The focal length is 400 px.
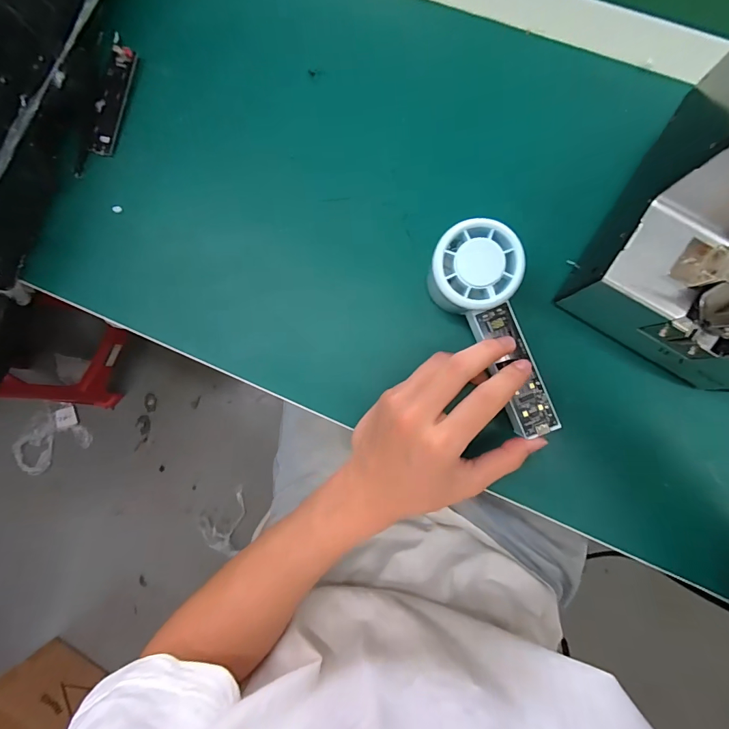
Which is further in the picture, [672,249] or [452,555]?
[452,555]

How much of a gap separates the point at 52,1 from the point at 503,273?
402mm

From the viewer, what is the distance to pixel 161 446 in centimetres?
111.6

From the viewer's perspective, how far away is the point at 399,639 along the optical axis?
317 millimetres

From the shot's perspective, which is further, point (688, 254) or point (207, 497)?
point (207, 497)

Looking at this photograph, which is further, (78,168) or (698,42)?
(78,168)

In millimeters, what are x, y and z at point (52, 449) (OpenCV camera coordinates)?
(-884, 241, 1122)

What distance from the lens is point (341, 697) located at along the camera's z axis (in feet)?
0.895

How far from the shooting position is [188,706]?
242mm

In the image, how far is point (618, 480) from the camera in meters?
0.307

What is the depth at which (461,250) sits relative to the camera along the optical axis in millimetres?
256

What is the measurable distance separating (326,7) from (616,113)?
0.250 m

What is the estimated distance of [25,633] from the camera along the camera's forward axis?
127.3 cm

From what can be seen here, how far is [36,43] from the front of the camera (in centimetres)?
30.3

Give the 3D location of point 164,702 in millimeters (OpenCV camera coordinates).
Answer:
(-123, 208, 243)

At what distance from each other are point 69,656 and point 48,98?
4.337 ft

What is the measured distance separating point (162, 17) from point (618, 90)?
38.8 centimetres

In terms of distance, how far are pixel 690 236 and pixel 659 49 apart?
188mm

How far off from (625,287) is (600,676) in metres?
0.269

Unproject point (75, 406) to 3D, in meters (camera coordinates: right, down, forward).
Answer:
(-0.811, 0.118, 1.110)

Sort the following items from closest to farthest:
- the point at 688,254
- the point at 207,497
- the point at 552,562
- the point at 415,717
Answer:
the point at 688,254
the point at 415,717
the point at 552,562
the point at 207,497

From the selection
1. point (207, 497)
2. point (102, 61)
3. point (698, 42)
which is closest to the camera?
point (698, 42)

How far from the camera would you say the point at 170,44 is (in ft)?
1.136
